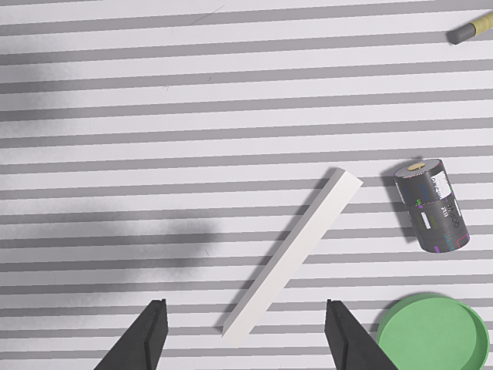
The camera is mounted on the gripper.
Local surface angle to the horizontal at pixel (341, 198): 0 degrees
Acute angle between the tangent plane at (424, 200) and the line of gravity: 58 degrees
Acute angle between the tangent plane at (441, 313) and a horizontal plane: 0 degrees
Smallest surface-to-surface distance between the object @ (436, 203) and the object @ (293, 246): 0.024 meters
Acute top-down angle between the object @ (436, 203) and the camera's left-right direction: 65 degrees
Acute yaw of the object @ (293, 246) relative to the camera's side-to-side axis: 56 degrees
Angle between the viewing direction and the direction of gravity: 10 degrees
